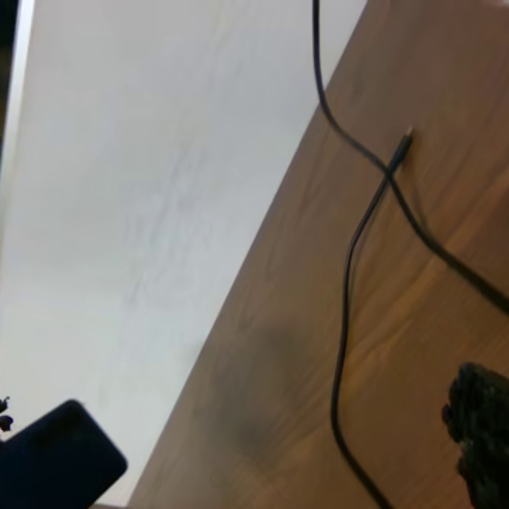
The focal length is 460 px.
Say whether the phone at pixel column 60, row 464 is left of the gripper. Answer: Yes.
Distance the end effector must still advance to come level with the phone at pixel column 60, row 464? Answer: 183 millimeters forward.
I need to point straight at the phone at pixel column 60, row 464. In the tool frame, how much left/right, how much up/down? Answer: 114 millimeters left; 228 millimeters down.
